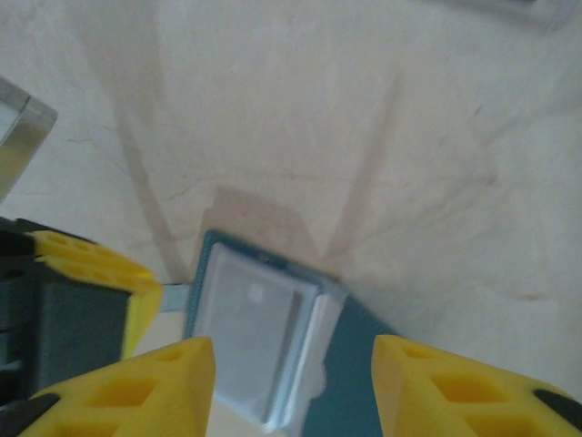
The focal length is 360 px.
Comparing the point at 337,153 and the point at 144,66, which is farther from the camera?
the point at 144,66

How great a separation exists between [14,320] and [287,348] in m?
0.125

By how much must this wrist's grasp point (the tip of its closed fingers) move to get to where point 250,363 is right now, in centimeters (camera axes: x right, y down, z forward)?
(-2.3, 4.9, 11.5)

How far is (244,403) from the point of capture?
8.36 inches

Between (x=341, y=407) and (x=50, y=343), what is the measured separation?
0.139m

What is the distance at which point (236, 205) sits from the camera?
215mm

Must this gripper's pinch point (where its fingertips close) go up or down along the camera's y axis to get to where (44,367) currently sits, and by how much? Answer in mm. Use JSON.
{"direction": "down", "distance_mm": 22}

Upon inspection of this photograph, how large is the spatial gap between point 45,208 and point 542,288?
0.346 metres

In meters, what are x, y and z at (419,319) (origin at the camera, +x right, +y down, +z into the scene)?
(0.066, 0.049, 0.177)

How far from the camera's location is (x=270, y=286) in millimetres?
197

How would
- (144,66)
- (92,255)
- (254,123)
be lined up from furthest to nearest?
(144,66), (254,123), (92,255)

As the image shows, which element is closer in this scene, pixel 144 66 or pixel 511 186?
pixel 511 186

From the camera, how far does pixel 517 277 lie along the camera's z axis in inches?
6.18

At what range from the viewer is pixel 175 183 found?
23.4 cm

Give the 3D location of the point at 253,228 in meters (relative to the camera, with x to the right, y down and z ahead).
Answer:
(-0.020, 0.005, 0.212)

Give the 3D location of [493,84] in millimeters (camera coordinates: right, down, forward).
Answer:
(89, -58, 153)

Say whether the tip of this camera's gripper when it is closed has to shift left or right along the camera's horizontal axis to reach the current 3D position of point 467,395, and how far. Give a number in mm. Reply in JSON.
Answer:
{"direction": "right", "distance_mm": 35}

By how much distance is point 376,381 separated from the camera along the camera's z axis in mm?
89

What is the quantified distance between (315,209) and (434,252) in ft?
0.209

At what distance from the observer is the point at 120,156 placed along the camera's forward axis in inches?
9.93

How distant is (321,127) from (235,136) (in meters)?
0.053

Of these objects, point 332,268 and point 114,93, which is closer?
point 332,268

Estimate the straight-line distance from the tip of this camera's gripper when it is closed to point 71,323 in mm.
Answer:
97

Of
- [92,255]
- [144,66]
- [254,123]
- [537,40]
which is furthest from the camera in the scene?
[144,66]

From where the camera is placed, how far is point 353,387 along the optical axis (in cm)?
18.3

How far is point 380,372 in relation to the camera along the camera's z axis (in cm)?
8.5

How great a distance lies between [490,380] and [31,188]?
35.1 centimetres
